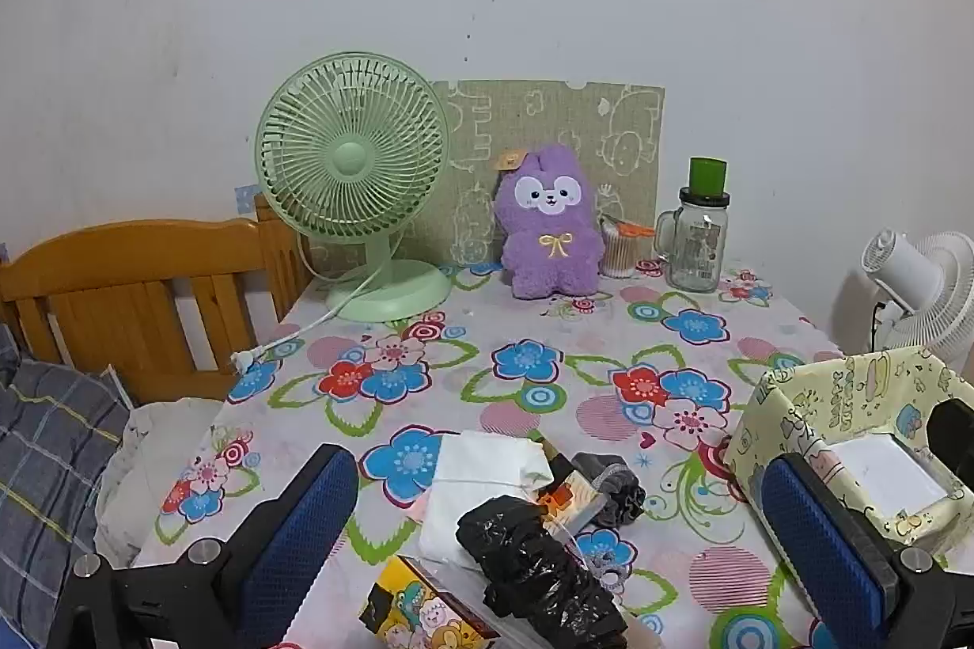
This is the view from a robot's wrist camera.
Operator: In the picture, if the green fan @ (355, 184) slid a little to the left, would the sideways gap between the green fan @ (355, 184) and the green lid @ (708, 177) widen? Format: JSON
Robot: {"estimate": "yes"}
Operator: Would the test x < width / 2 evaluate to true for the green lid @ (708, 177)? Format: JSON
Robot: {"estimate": "no"}
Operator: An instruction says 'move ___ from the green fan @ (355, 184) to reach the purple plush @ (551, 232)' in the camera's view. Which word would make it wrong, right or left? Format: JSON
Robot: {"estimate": "left"}
